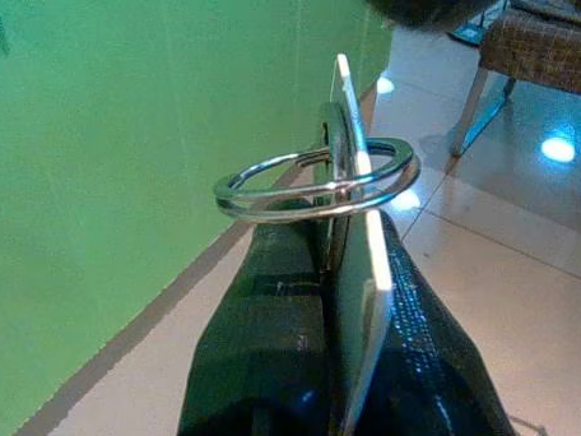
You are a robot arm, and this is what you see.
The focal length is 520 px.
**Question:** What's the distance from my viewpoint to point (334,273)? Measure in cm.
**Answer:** About 7.1 centimeters from the camera.

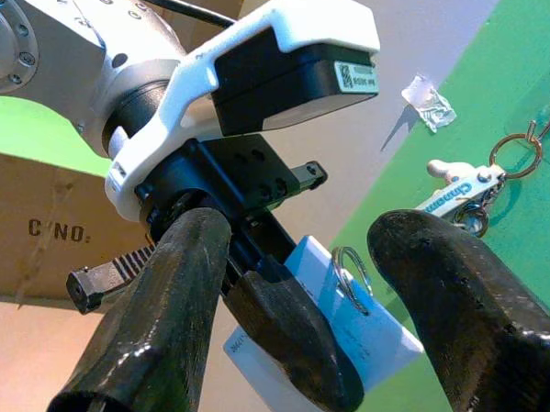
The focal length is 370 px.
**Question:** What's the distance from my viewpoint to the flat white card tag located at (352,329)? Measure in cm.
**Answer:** About 11.5 centimeters from the camera.

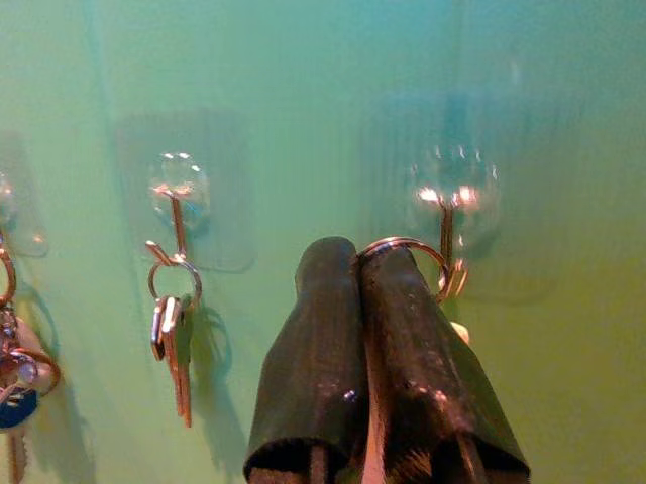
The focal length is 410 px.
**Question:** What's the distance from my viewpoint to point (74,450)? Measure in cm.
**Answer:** About 23.2 centimeters from the camera.

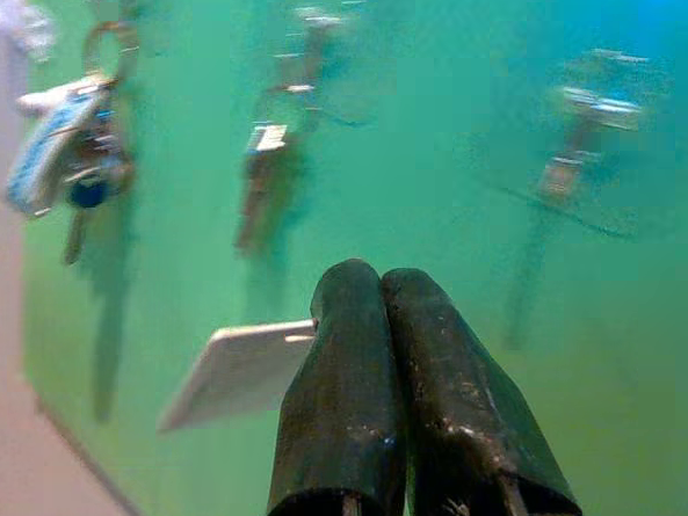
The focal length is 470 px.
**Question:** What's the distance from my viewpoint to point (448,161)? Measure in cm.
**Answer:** About 14.5 centimeters from the camera.

